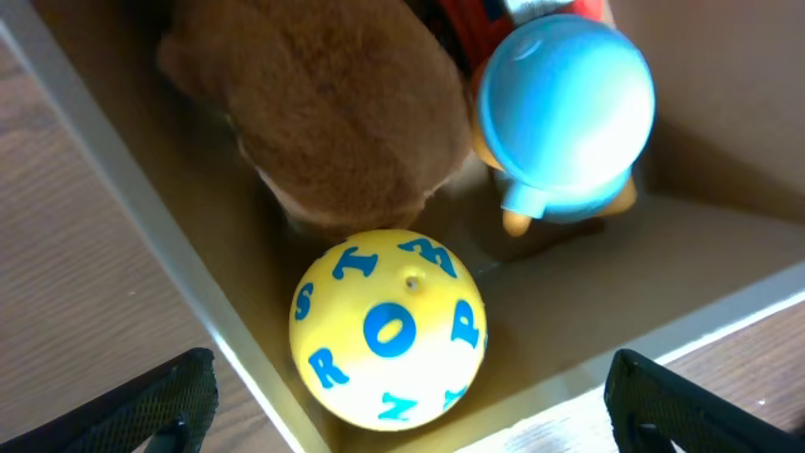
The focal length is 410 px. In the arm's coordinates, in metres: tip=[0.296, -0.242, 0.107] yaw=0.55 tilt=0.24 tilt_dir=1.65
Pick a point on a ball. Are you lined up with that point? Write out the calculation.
Ball: pixel (390, 337)
Where the gripper would land: (396, 343)
Gap right in the image ≈ -0.002 m
Gap up in the image ≈ 0.001 m
Image right, in the arm's axes = (cos(yaw), sin(yaw)) = (cos(0.55), sin(0.55)) = (0.853, 0.523)
Image up, in the arm's axes = (-sin(yaw), cos(yaw)) = (-0.523, 0.853)
Move = gap right * image right + gap up * image up = -0.002 * (0.853, 0.523) + 0.001 * (-0.523, 0.853) = (-0.002, 0.000) m
Goal = tip + move = (0.296, -0.242) + (-0.002, 0.000) = (0.294, -0.242) m
Distance to move = sqrt((-0.002)^2 + 0.000^2) = 0.002 m
Lined up (within 0.02 m)? 0.002 < 0.02, so yes
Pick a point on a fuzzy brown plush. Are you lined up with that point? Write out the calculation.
Fuzzy brown plush: pixel (331, 77)
Where the gripper would land: (396, 343)
Gap right in the image ≈ -0.016 m
Gap up in the image ≈ 0.067 m
Image right, in the arm's axes = (cos(yaw), sin(yaw)) = (cos(0.55), sin(0.55)) = (0.853, 0.523)
Image up, in the arm's axes = (-sin(yaw), cos(yaw)) = (-0.523, 0.853)
Move = gap right * image right + gap up * image up = -0.016 * (0.853, 0.523) + 0.067 * (-0.523, 0.853) = (-0.049, 0.049) m
Goal = tip + move = (0.296, -0.242) + (-0.049, 0.049) = (0.247, -0.193) m
Distance to move = sqrt((-0.049)^2 + 0.049^2) = 0.069 m
Lined up (within 0.02 m)? 0.069 >= 0.02, so no
